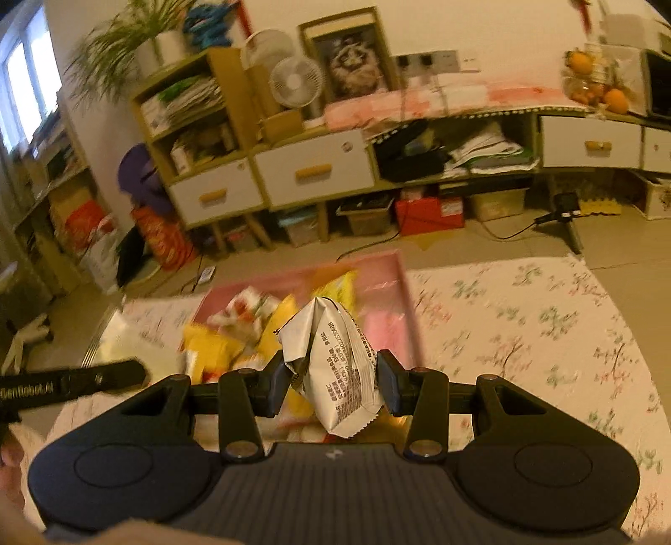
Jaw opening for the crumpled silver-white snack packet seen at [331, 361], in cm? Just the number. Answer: 3.4
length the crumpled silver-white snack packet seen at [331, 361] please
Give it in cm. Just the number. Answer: 5.6
